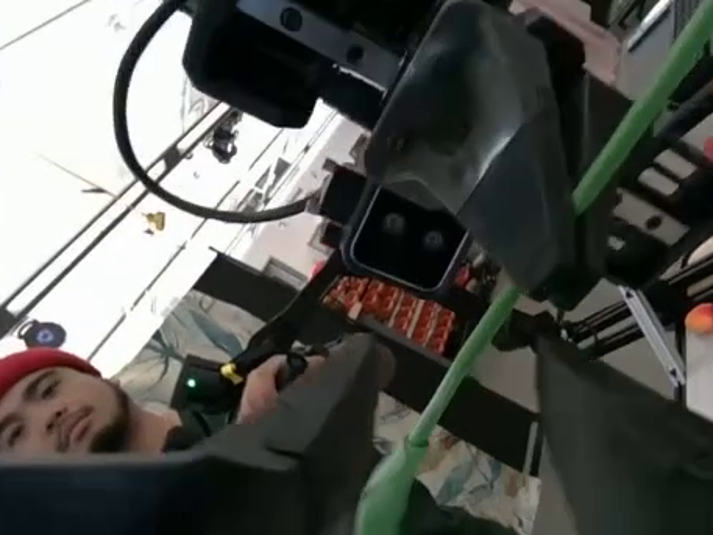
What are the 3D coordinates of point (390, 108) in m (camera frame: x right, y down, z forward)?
(0.010, -0.045, 0.144)

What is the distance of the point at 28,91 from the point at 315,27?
13.262 feet

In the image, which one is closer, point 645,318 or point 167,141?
point 645,318

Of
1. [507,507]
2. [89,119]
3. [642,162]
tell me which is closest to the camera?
[642,162]

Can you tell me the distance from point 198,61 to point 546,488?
2.452 metres

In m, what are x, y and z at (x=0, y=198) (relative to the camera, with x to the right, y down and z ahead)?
(-2.174, -0.422, 3.356)

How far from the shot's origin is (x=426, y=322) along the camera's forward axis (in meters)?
3.479

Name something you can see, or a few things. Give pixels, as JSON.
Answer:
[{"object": "stem", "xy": [484, 334]}]

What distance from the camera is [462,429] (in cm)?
233.1

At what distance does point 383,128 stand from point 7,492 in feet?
0.419

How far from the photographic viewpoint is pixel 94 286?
11.636ft

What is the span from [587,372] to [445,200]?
0.069 metres

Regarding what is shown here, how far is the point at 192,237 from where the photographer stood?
396.2 centimetres

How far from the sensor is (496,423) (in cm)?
238.6

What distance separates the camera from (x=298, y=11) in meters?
0.151

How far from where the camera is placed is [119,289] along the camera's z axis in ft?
11.808

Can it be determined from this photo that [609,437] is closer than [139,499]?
No

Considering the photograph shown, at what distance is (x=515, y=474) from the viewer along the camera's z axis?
230.4cm
